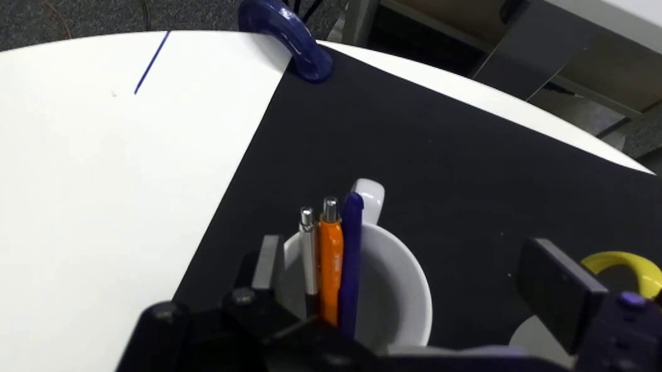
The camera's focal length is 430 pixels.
The photo places the yellow handle near (619, 259) at a depth of 27.6 centimeters.
In camera coordinates, the spot at (370, 109) has a depth of 36.1 centimeters.
The spot at (538, 169) has a depth from the camera of 36.0 centimeters.
The white handle near (373, 197) has a depth from the camera of 25.0 centimeters.
From the look of it, the spot at (104, 288) is 29.9 centimeters from the camera.
The spot at (412, 264) sits 22.4 centimeters from the camera.
From the camera's viewpoint, the farther of the spot at (42, 19) and the spot at (21, 75) is the spot at (42, 19).
Relative to the camera, the spot at (309, 294) sits at a depth of 23.9 centimeters.
